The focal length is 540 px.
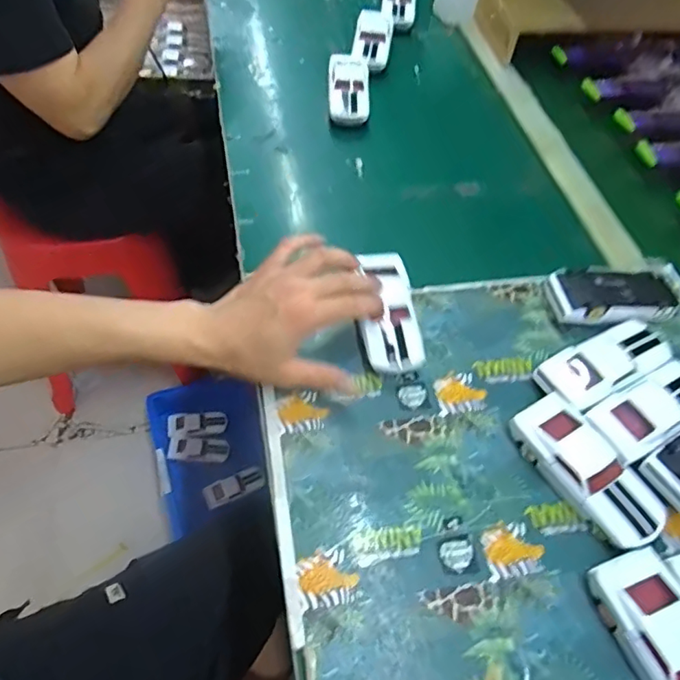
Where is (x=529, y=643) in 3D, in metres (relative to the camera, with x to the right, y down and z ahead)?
(0.134, 0.216, 0.381)

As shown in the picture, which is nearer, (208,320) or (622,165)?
(208,320)

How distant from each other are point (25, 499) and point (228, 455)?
494 millimetres

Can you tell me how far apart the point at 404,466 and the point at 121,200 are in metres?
0.724

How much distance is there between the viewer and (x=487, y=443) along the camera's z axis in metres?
0.470

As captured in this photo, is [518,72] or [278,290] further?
[518,72]

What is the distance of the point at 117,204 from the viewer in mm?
928

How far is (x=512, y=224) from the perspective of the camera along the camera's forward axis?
65.9 centimetres

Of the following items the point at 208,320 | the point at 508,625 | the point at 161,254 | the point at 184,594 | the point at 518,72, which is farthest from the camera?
the point at 161,254

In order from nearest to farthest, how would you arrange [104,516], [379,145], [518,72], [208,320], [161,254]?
1. [208,320]
2. [379,145]
3. [518,72]
4. [161,254]
5. [104,516]

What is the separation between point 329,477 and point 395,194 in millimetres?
384

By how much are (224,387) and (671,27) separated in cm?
105.7

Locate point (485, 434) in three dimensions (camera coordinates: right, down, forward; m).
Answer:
(0.127, 0.083, 0.475)

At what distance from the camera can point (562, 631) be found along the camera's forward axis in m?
0.387

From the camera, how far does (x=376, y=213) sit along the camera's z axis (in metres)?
0.673

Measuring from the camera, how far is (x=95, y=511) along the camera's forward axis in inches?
49.65

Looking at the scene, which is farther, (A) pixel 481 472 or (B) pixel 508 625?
(A) pixel 481 472

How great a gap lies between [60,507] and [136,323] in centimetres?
106.1

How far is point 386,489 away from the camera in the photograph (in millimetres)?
440

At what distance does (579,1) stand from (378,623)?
0.970 metres

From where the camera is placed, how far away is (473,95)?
779 mm

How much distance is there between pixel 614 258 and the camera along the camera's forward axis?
2.110 ft

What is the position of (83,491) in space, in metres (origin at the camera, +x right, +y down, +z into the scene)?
(-0.612, 0.361, 1.255)
